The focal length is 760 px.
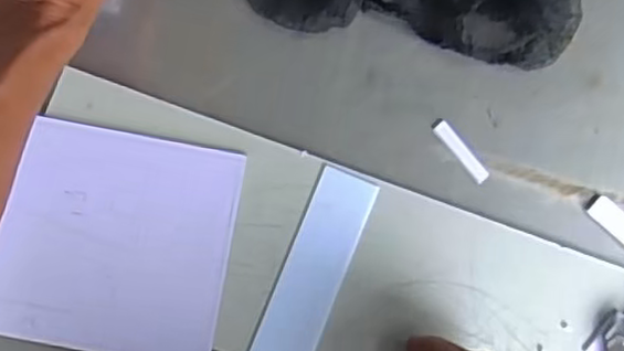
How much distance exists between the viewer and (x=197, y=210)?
0.508 m

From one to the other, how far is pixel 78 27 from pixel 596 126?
1.136ft

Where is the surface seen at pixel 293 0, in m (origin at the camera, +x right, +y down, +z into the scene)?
(-0.013, -0.117, 0.498)

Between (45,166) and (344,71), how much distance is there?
0.206 m

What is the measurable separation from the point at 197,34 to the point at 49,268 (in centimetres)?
18.7

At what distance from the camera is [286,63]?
20.78 inches

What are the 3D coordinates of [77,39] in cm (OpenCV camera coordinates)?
(-13.0, -7.6, 41.7)

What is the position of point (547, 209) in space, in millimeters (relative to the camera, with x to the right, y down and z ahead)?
(159, 22, 519)

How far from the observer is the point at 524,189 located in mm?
519

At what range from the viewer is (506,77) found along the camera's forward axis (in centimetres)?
51.7

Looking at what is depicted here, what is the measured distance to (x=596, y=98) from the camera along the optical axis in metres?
0.520

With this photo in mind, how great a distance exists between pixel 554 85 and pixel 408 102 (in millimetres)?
102

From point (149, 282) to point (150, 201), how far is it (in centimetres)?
5.2

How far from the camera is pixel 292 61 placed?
527mm

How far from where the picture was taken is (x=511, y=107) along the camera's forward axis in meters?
0.517

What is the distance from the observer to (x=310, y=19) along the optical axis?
0.502 m

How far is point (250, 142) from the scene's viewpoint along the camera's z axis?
50.8 centimetres

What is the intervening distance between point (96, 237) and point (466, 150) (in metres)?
0.252
